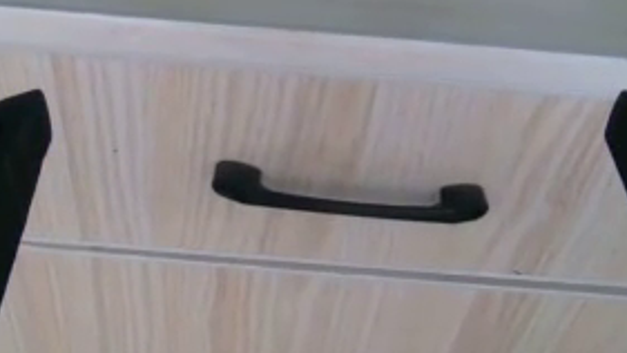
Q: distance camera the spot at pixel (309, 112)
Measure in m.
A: Around 0.324 m
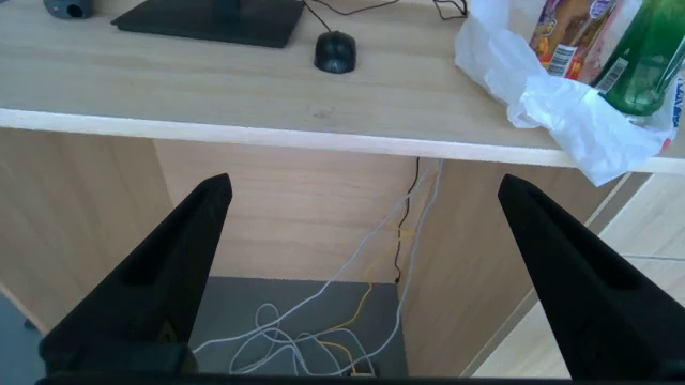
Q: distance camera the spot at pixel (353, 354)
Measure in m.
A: Around 1.080 m
